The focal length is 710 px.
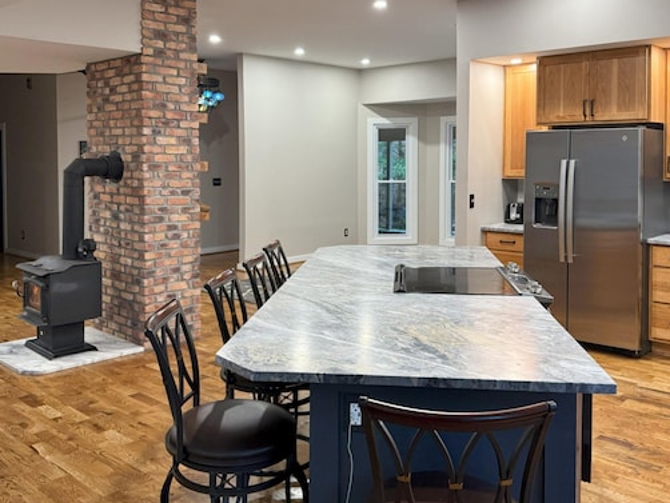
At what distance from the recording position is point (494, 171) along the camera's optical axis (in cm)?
626

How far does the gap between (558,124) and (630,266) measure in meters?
1.27

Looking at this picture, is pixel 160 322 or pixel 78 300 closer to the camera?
pixel 160 322

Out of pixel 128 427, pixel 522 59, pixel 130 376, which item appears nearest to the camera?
pixel 128 427

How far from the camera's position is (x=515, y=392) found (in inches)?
78.2

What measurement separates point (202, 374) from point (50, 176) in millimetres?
6071

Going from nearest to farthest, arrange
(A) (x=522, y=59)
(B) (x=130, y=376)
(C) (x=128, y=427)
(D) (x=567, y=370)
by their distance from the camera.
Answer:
(D) (x=567, y=370), (C) (x=128, y=427), (B) (x=130, y=376), (A) (x=522, y=59)

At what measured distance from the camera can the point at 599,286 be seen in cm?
533

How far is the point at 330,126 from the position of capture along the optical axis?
10.2m

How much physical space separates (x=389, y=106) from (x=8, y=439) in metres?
7.90

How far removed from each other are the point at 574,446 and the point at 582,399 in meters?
0.28

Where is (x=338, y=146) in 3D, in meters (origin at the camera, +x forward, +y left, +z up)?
(10.31, -0.05, 1.53)

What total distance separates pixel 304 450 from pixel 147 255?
2516 mm

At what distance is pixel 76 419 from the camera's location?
4069 mm

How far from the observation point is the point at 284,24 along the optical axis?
7.19 meters

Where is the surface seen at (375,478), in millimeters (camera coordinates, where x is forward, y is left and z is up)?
(1615, -94, -523)

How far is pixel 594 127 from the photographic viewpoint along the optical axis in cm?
549

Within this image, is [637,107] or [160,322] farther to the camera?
[637,107]

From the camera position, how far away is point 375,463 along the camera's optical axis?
160cm

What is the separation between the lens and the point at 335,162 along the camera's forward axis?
10.3 m

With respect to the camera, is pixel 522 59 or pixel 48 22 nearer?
pixel 48 22

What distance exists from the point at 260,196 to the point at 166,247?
3.66 m

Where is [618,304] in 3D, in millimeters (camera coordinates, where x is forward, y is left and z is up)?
(5258, -2110, -398)
